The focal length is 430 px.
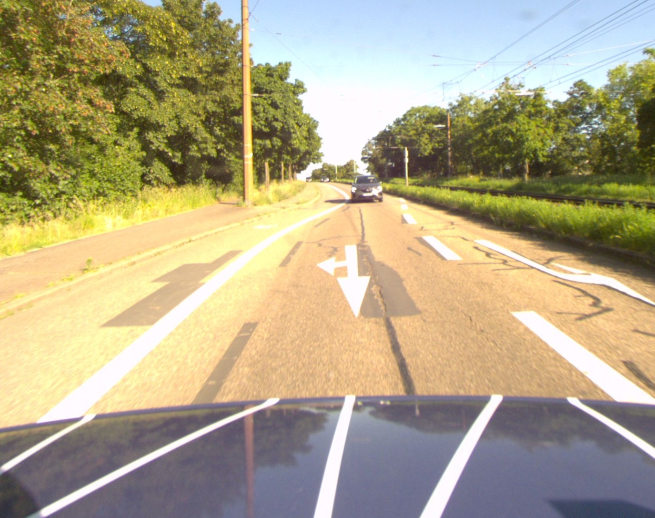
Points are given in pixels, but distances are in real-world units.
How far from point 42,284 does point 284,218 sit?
11.2 m

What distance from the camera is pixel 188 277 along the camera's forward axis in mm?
7901

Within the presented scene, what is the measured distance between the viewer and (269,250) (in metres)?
10.3

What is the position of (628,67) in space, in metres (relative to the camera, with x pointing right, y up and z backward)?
(40.30, 25.16, -52.29)

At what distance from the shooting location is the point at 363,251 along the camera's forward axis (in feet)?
30.0

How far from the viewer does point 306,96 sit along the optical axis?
73.0 ft

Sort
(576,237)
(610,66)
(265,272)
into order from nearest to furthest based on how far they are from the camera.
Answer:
1. (265,272)
2. (576,237)
3. (610,66)

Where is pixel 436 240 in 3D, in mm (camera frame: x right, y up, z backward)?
(2529, 444, -9974)

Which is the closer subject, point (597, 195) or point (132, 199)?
point (132, 199)

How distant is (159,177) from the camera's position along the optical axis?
22866 millimetres

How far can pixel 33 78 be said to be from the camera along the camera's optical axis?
12542 millimetres

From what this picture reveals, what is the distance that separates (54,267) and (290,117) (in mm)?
18874

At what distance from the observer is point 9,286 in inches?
293

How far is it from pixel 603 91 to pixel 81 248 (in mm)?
59347

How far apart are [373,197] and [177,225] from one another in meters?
15.0

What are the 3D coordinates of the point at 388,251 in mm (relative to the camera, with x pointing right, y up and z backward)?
(1268, 180, -8966)

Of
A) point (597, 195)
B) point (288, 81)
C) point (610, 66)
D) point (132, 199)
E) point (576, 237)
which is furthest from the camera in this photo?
point (610, 66)

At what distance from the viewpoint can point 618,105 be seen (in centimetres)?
4966

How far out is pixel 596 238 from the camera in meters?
7.90

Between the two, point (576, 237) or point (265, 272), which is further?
point (576, 237)

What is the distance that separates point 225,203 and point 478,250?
19415 millimetres

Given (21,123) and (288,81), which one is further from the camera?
(288,81)

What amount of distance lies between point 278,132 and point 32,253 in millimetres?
18867
